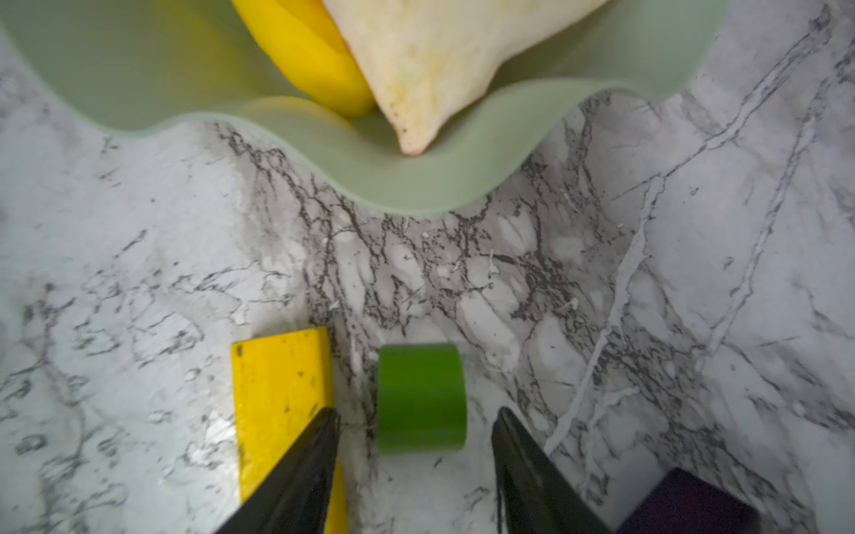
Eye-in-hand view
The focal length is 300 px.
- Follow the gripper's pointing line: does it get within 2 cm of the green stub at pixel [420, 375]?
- yes
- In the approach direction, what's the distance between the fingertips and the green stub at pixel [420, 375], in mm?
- 14 mm
